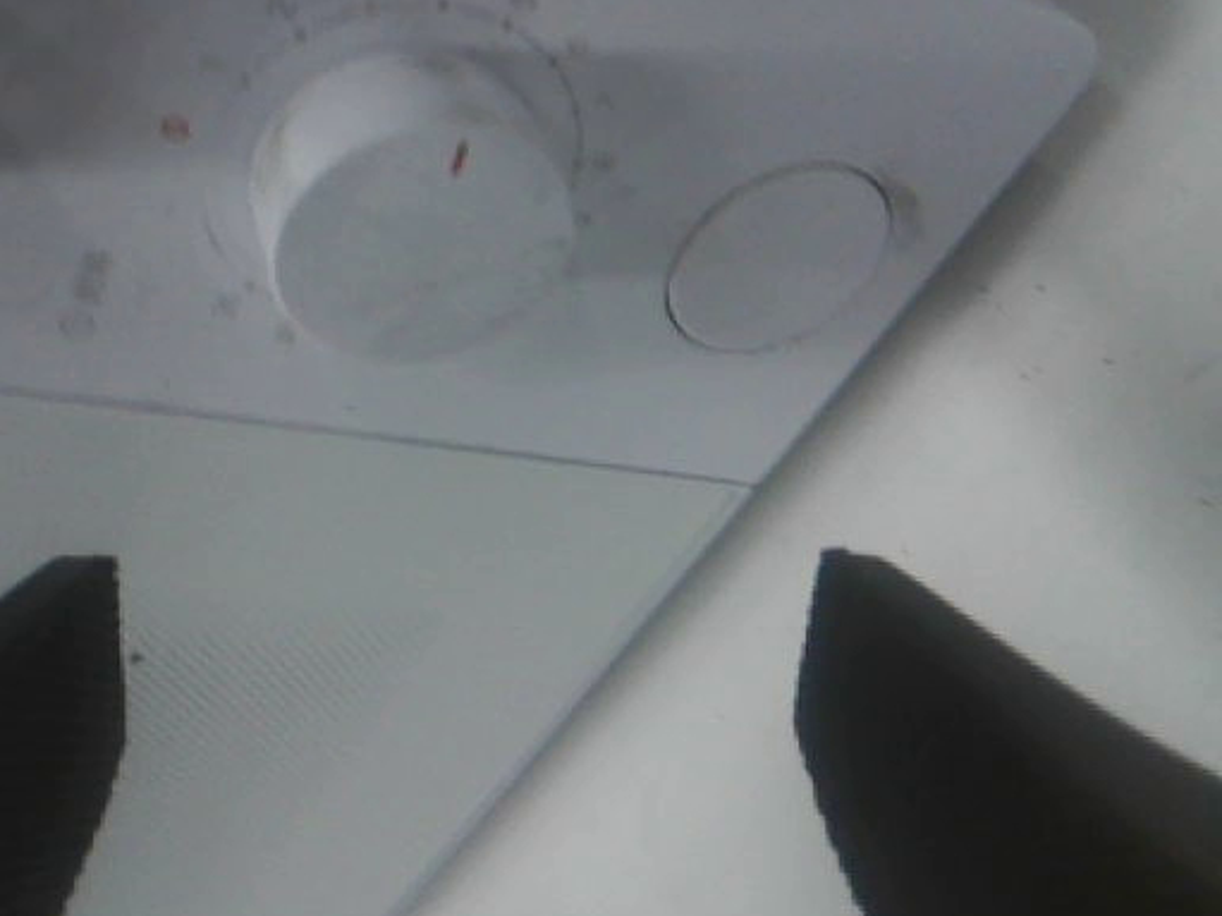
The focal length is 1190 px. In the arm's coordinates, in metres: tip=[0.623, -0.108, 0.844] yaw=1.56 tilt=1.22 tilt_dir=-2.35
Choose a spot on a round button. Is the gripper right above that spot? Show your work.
Round button: pixel (783, 254)
Spot straight below the gripper: (1121, 678)
Offset right in the picture ≈ -0.011 m
Offset up in the picture ≈ 0.060 m
Picture right, in the arm's axes = (cos(yaw), sin(yaw)) = (cos(1.56), sin(1.56)) = (0.011, 1.000)
Picture up, in the arm's axes = (-sin(yaw), cos(yaw)) = (-1.000, 0.011)
Move = offset right · picture right + offset up · picture up = -0.011 · (0.011, 1.000) + 0.060 · (-1.000, 0.011) = (-0.060, -0.010) m
New position = tip + move = (0.623, -0.108) + (-0.060, -0.010) = (0.563, -0.118) m
Length of the move = √((-0.060)² + (-0.010)²) = 0.061 m
Lined up (within 0.02 m)? 0.061 ≥ 0.02, so no
